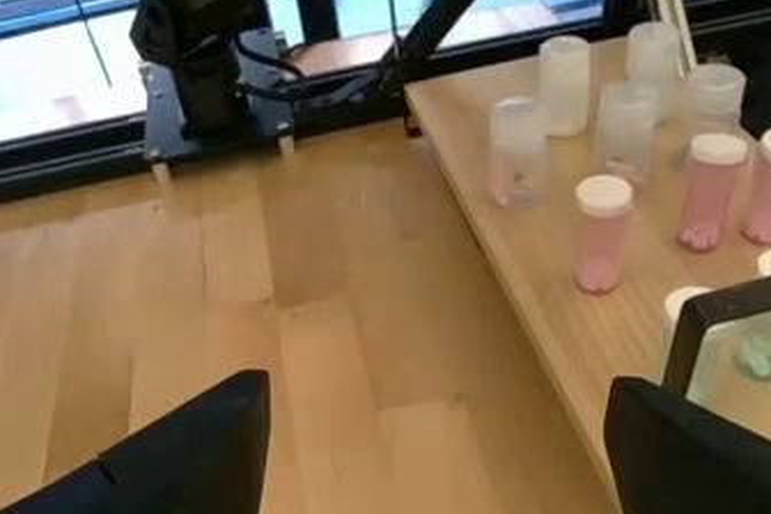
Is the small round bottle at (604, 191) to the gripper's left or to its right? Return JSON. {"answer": "right"}
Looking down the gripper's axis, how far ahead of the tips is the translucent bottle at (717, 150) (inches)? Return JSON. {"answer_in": 11.1}
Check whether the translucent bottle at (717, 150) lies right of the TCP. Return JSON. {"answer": true}
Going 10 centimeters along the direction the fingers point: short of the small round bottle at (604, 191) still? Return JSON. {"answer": true}
